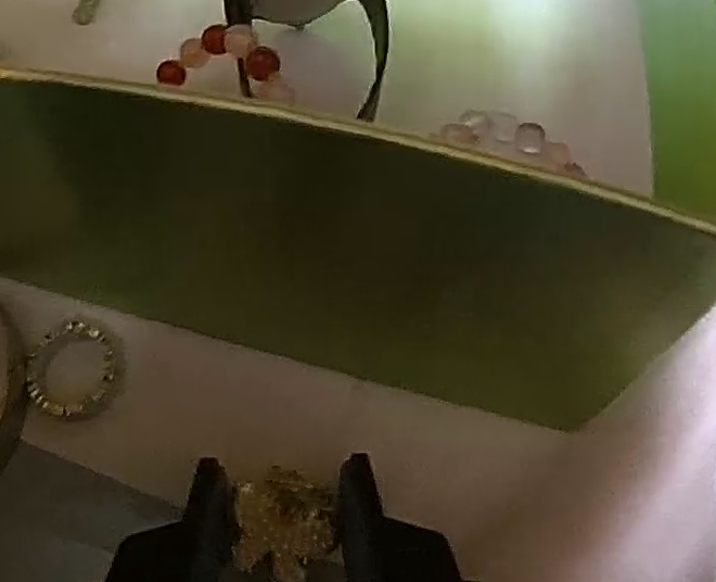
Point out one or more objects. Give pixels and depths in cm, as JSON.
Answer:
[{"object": "gold brooch", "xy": [288, 520], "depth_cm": 11.5}, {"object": "green box", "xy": [184, 243], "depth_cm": 10.7}]

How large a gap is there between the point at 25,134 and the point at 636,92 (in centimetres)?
12.7

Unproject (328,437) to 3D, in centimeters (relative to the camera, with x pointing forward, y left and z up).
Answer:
(13.1, 0.6, -2.9)

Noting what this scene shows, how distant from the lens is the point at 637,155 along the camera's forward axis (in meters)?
0.133

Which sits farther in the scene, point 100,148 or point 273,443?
point 273,443

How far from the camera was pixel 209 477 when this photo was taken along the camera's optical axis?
0.107 m

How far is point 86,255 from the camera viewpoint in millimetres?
120

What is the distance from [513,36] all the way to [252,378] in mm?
132

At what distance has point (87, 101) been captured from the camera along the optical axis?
0.080 metres

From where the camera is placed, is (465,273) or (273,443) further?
(273,443)

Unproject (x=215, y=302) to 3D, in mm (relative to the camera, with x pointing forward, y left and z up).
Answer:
(123, 27, -2)

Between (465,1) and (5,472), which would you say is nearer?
(5,472)

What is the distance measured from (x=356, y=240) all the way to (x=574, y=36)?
0.470 feet

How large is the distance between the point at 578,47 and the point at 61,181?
162mm

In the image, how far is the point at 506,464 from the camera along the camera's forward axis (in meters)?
0.130

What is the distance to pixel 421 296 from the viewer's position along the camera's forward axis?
0.338 feet

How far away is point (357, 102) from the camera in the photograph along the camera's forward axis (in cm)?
17.4

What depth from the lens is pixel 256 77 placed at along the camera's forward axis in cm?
14.2
